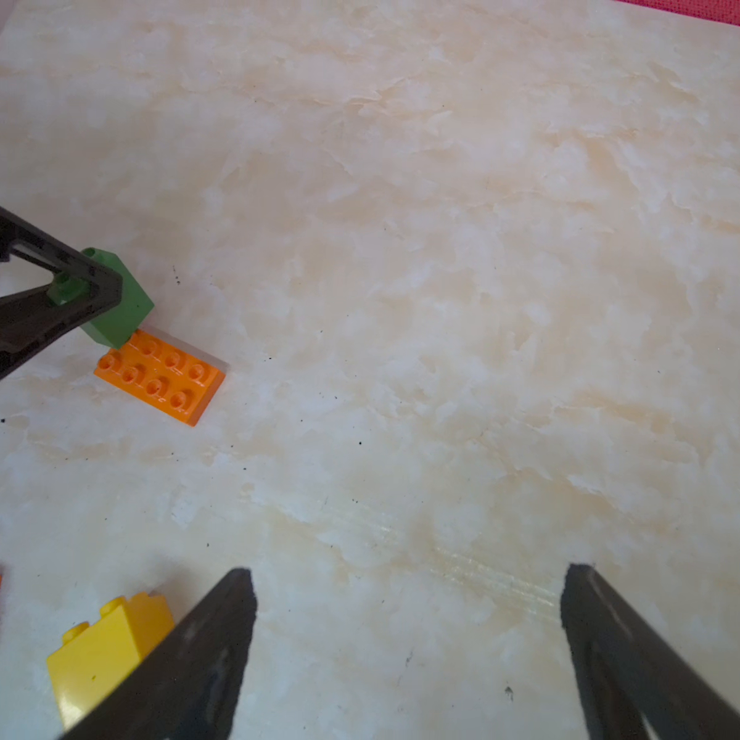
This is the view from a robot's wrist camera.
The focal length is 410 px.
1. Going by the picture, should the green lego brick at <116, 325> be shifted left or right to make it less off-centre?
right
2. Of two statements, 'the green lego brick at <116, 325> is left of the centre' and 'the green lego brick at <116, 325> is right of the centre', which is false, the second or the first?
the second
